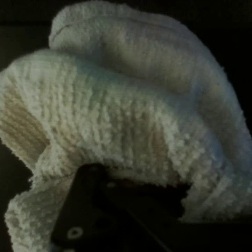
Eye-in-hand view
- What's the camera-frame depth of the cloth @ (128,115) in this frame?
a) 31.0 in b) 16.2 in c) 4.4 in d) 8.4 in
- c) 4.4 in
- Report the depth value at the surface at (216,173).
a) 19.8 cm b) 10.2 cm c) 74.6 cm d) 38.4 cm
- b) 10.2 cm
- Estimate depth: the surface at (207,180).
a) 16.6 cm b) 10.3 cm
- b) 10.3 cm
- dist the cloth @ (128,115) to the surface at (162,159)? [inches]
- 1.0 in
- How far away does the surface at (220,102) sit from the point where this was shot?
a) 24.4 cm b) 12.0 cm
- b) 12.0 cm
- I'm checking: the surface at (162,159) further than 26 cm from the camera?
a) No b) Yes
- a) No
